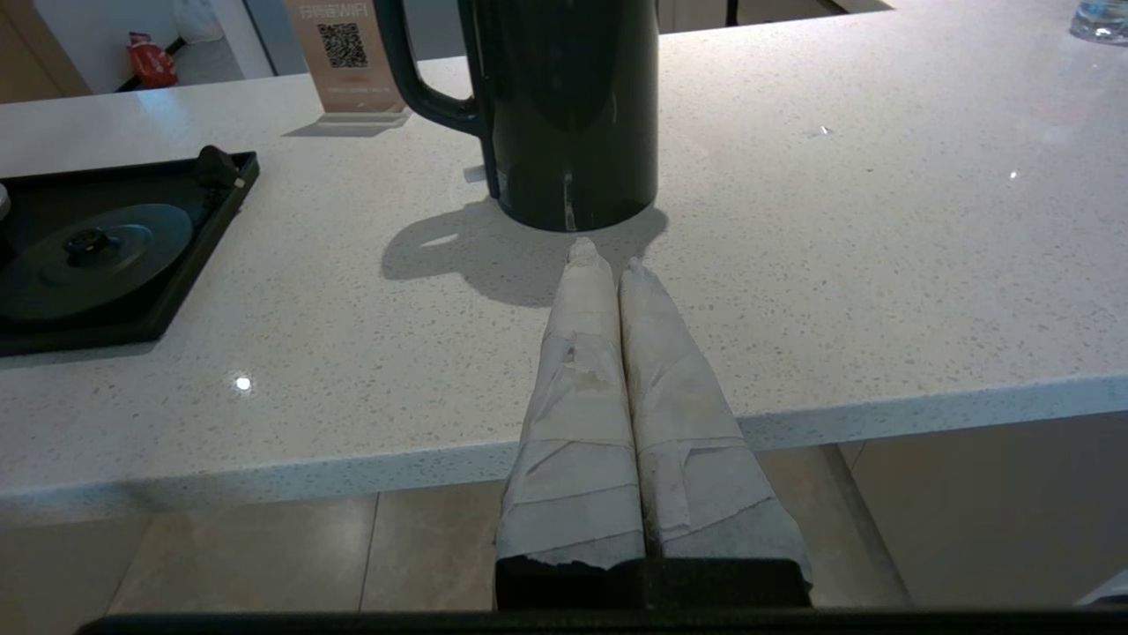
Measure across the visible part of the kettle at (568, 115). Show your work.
Actual span ≈ 17.3 cm
Edges: (420, 115), (657, 115)
Apparent span = 657 − 420 = 237 px
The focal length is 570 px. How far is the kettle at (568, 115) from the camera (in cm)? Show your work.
Distance = focal length × actual span / apparent span = 570 × 17.3 / 237 = 41.6 cm
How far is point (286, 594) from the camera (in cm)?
109.2
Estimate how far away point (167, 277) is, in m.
0.422
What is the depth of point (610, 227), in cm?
44.7
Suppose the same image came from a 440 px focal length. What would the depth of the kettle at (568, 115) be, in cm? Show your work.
Distance = focal length × actual span / apparent span = 440 × 17.3 / 237 = 32.1 cm
